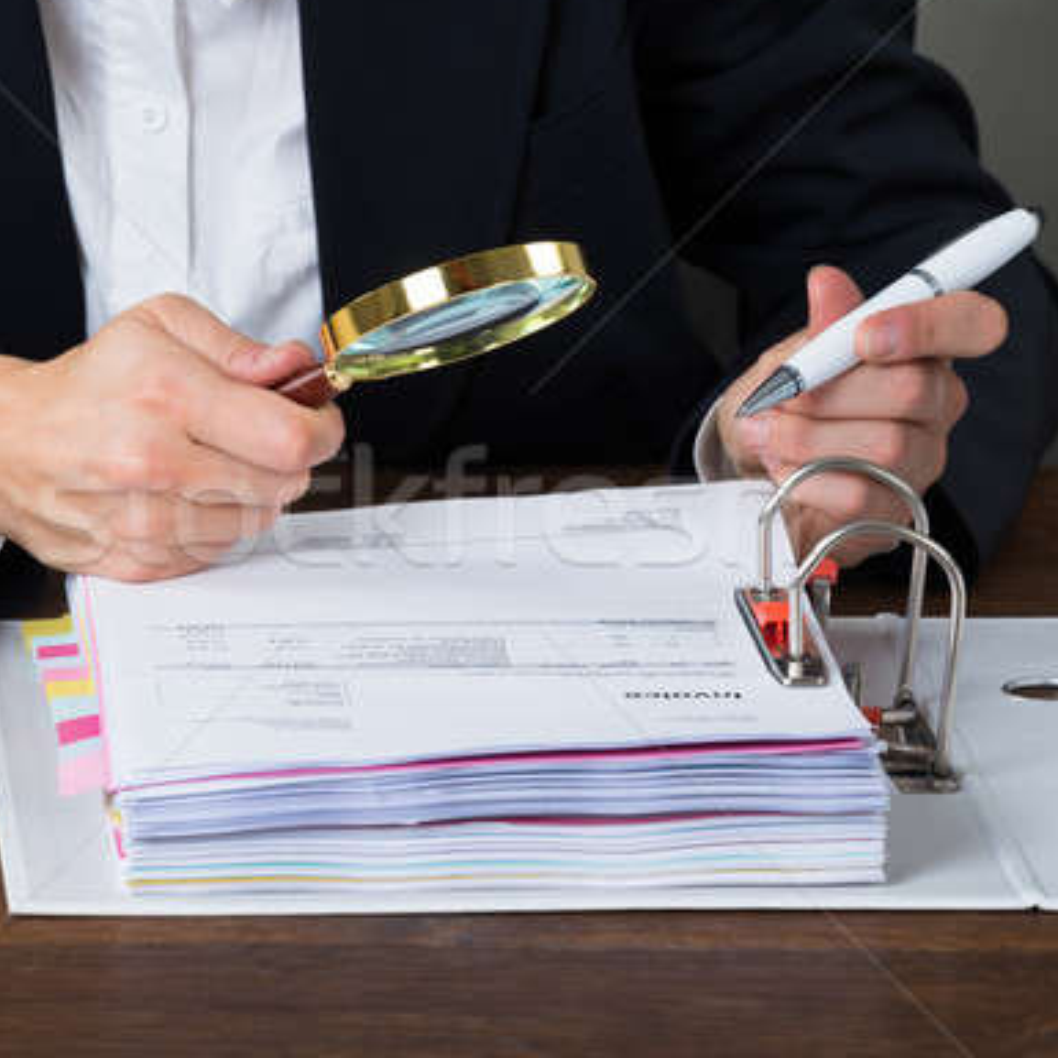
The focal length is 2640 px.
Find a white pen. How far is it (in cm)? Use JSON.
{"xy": [899, 292], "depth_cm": 83.7}
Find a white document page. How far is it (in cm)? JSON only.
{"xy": [449, 638], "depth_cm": 74.7}
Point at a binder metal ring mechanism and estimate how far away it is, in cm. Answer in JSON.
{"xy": [806, 660], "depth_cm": 72.5}
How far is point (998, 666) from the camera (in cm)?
81.9
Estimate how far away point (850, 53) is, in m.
1.07
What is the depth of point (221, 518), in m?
0.81
